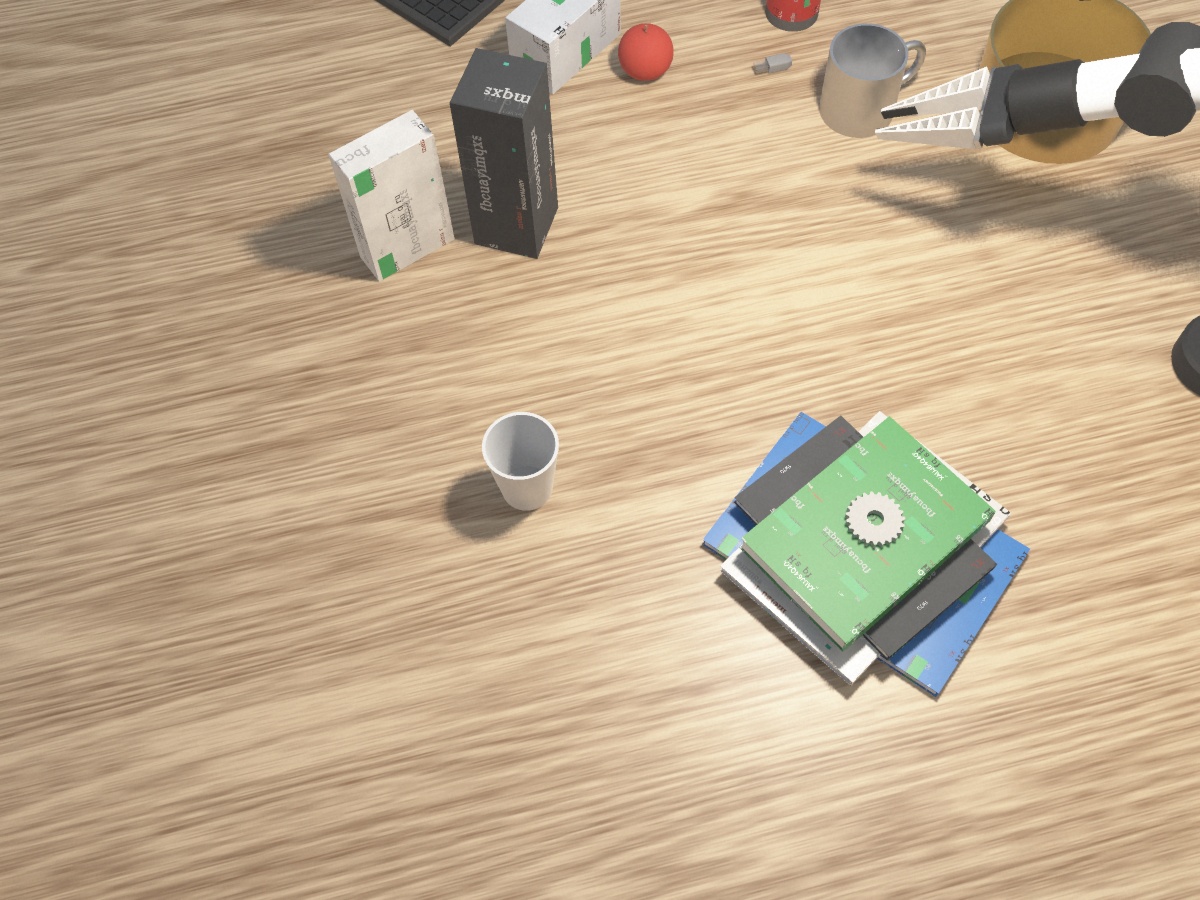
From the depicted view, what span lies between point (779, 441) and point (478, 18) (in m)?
0.652

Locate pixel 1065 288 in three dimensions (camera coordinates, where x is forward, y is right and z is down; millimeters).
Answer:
(1301, 478, -166)

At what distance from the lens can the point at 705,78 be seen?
1.448 meters

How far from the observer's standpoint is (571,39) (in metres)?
1.404

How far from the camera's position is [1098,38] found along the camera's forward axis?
55.34 inches

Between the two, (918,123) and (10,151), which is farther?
(10,151)

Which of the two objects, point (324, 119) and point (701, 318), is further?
point (324, 119)

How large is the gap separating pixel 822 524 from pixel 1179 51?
499mm

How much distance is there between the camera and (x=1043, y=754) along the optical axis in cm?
107.6

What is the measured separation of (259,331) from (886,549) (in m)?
0.662

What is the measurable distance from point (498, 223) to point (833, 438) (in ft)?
1.334

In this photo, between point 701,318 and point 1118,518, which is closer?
point 1118,518

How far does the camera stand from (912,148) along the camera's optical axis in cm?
139.3

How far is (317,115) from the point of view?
56.48 inches

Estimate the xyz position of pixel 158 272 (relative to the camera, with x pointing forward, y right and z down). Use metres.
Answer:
(1.336, -0.465, -0.187)

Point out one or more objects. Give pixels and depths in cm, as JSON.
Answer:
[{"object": "cup", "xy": [520, 456], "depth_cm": 119.9}]

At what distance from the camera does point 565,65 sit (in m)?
1.426

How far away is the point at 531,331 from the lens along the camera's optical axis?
4.233 feet
